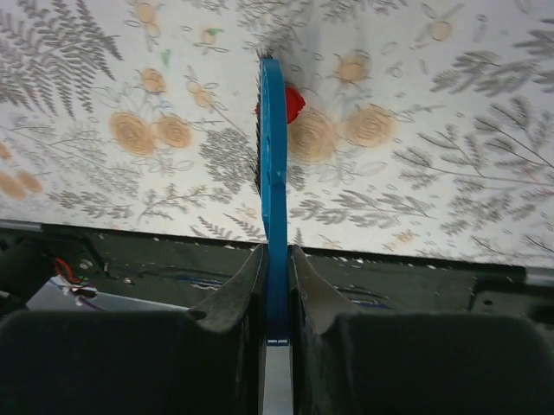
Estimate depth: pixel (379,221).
The camera is 26.2 cm from pixel (379,221).
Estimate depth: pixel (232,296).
The camera is 9.0 cm from pixel (232,296).
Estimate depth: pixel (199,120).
The camera is 25.0 cm from pixel (199,120).
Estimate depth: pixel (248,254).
The camera is 33.3 cm from pixel (248,254).
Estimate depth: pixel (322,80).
The camera is 20.5 cm from pixel (322,80).
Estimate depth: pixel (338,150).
The camera is 23.3 cm from pixel (338,150).
